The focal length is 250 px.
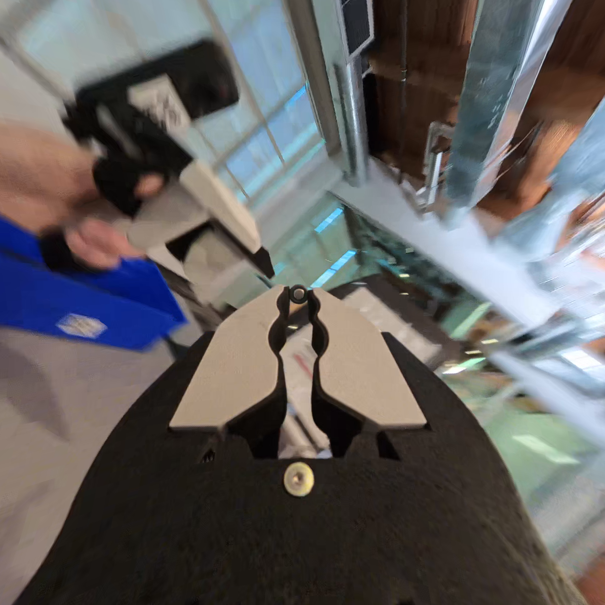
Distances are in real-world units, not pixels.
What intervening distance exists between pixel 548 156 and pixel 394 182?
4.904 ft

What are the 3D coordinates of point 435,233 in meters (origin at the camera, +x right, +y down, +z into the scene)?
(1.531, -0.799, 2.918)

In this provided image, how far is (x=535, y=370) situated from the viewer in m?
3.20

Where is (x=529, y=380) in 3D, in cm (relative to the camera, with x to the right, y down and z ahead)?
(287.6, 98.7, 321.1)

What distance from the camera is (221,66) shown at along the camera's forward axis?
186mm

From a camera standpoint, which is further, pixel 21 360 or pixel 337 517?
pixel 21 360

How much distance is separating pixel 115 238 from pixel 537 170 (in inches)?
135.53

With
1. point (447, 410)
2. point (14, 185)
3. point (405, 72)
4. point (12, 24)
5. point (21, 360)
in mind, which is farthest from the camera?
point (405, 72)

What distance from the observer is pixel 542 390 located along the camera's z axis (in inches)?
123.72

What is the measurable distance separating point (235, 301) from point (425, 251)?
310.4 cm

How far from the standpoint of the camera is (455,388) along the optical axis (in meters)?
4.78

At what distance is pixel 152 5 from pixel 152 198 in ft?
9.74

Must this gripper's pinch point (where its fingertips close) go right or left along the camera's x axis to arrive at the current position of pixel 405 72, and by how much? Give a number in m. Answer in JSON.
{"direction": "right", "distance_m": 0.885}

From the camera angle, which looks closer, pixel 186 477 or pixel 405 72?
pixel 186 477

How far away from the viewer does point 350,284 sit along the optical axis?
0.61 metres

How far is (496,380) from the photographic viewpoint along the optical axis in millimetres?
3756

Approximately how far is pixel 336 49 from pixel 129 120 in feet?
9.23

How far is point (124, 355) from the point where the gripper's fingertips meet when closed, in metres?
0.45

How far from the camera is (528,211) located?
2.15m

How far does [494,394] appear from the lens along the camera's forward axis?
3.72 m

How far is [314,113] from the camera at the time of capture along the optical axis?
324.3 cm

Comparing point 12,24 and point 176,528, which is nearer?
point 176,528

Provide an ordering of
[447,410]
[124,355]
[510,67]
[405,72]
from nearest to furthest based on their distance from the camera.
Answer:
[447,410] → [124,355] → [510,67] → [405,72]

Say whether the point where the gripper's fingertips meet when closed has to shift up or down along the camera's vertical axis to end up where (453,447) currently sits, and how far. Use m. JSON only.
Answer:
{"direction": "down", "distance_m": 0.041}

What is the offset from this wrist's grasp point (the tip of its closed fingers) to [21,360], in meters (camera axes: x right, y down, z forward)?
(-0.334, 0.076, 0.158)

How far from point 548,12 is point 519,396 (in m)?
4.92

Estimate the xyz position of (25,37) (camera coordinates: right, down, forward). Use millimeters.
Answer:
(-1799, -1719, 1647)
